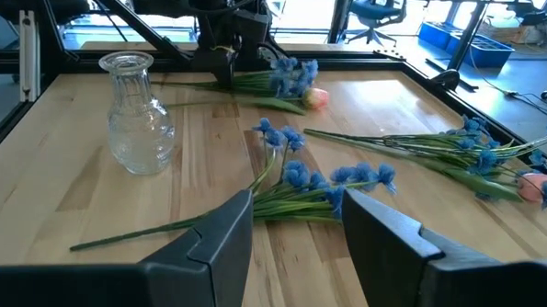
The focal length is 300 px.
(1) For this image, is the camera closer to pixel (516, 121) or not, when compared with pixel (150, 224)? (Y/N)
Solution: N
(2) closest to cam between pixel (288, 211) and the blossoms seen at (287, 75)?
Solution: pixel (288, 211)
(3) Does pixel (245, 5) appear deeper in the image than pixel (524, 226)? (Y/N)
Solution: Y
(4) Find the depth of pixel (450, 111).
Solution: 0.557 m
